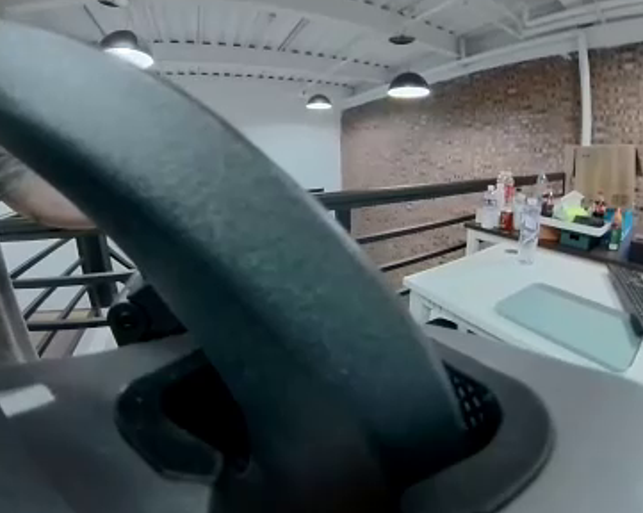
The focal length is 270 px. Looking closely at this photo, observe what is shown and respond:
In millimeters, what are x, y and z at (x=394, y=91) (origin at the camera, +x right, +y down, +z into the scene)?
(843, -1867, 2636)

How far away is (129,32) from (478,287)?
2.699m

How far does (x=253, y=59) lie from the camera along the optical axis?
139.77 inches

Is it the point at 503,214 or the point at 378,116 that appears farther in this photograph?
the point at 378,116

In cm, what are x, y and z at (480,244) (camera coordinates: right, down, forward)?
(91.0, -3.7, 142.1)

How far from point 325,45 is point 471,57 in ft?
7.565

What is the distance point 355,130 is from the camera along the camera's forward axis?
583.7 centimetres

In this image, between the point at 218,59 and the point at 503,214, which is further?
the point at 218,59

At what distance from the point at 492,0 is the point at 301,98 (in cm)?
470.8

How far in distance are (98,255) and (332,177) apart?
18.652 feet

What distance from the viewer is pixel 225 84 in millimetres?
4855

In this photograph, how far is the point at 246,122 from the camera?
5.361m

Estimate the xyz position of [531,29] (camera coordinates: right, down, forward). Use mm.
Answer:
(2341, -2363, 1779)

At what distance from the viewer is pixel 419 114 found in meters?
4.038

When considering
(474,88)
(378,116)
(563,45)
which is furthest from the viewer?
(378,116)

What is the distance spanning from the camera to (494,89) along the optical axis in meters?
2.755

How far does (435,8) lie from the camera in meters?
1.699

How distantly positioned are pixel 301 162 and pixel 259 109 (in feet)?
5.309

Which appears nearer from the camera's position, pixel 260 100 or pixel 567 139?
pixel 567 139

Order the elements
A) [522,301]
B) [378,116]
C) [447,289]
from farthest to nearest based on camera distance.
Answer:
[378,116] > [447,289] > [522,301]

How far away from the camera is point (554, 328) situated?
489 millimetres

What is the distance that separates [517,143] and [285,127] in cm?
477.3

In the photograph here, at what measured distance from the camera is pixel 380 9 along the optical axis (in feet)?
7.415
